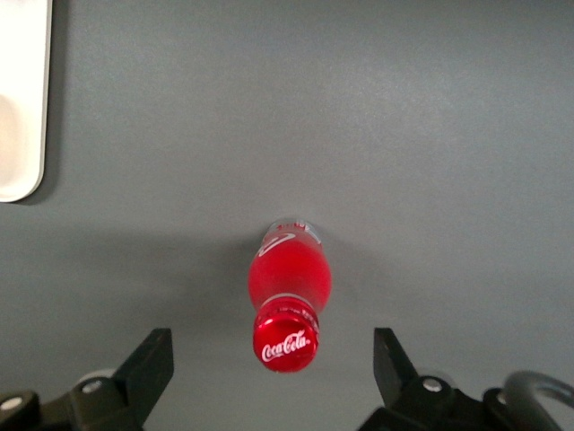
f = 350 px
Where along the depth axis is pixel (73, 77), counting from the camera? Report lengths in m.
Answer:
Roughly 0.293 m.
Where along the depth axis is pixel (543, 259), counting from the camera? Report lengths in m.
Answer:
Roughly 0.316 m.
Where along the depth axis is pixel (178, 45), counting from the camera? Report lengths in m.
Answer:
Roughly 0.291 m.
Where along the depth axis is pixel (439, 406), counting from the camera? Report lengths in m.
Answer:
Roughly 0.086 m.
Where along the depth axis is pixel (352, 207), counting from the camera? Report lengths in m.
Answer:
Roughly 0.309 m.
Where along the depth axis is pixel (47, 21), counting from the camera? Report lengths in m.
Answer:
Roughly 0.286 m.
